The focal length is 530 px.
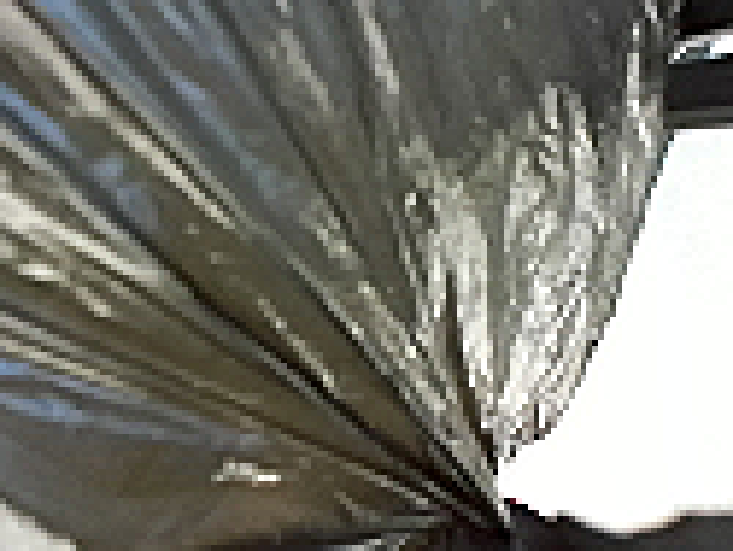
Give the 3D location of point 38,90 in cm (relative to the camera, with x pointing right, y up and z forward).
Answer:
(-6.1, 3.4, 10.1)

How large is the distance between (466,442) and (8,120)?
0.118 m

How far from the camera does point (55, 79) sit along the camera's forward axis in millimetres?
102

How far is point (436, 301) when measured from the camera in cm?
13.1

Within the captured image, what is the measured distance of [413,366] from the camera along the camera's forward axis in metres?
0.127

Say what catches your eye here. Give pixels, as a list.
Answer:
- trash bag (231, 249)

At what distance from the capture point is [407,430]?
4.96 inches

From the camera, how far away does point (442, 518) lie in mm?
130

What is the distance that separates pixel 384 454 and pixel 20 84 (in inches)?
4.17

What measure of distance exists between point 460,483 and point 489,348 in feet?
0.111

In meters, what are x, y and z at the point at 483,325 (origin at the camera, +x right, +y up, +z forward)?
(0.030, -0.013, 0.135)

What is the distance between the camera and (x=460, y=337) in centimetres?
13.2

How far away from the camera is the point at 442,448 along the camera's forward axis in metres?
0.128

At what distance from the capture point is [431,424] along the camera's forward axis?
127mm
